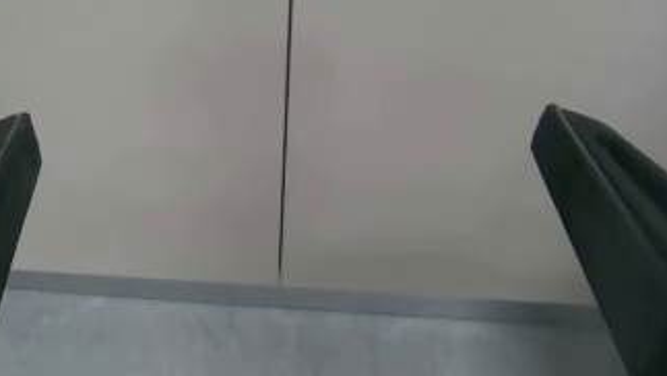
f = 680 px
**Question:** Estimate the extra distance from the camera to the spot at pixel [451, 368] compared with the spot at pixel [498, 5].
A. 20.6 cm
B. 34.7 cm
**Answer:** B

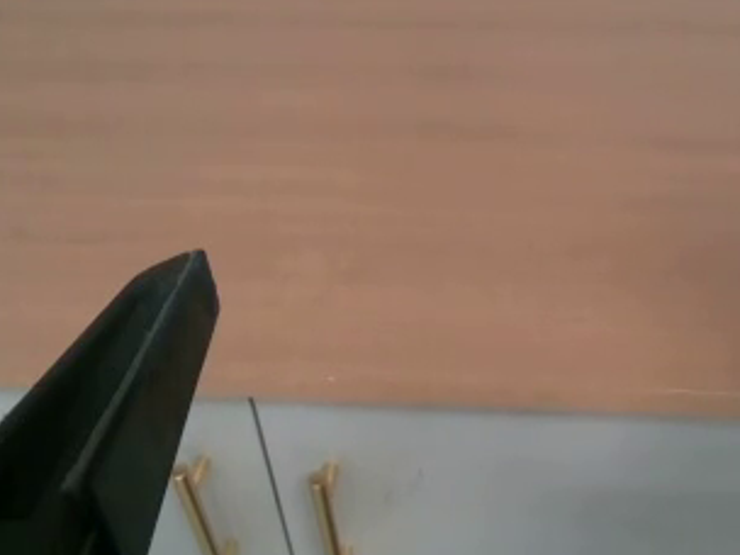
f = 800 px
**Question:** Estimate the extra distance from the camera to the spot at pixel [69, 139] compared with the spot at pixel [697, 434].
A. 22.5 cm
B. 36.6 cm
**Answer:** A

